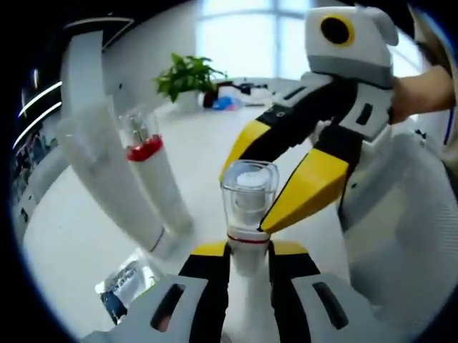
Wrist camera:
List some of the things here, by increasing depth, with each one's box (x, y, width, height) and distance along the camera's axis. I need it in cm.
1. tall white bottle: [221, 160, 57, 117]; 7.1 cm
2. white bottle with red collar: [121, 109, 71, 128]; 12.3 cm
3. green potted plant: [155, 53, 72, 58]; 60.6 cm
4. blue plastic bag: [213, 96, 22, 14]; 72.4 cm

